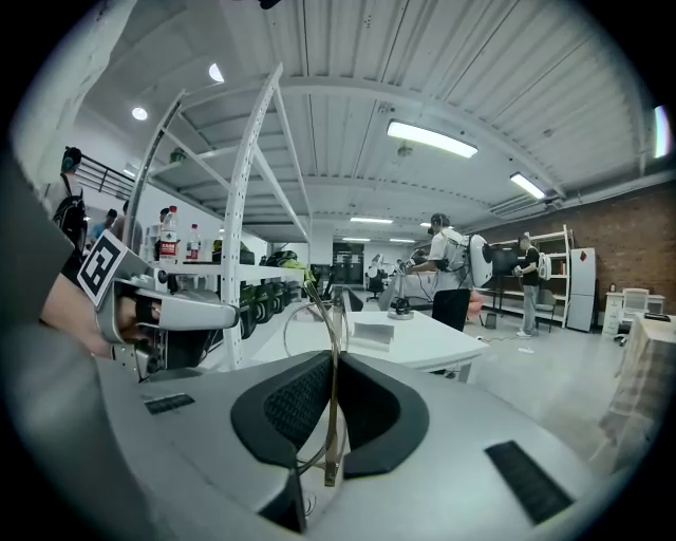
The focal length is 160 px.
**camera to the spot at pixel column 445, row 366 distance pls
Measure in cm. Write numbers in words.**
Forty-two centimetres

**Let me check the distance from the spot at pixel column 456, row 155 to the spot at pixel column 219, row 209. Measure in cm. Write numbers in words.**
Three hundred twenty centimetres

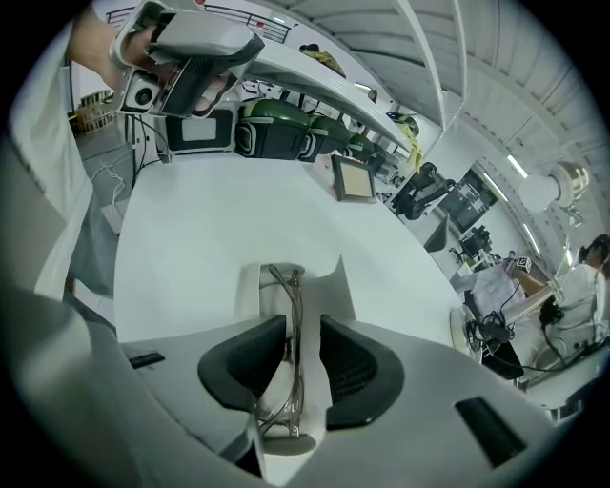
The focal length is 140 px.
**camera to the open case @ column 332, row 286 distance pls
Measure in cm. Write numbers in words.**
Fourteen centimetres

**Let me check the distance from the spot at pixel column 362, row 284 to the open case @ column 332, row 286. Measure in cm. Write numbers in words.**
Eight centimetres

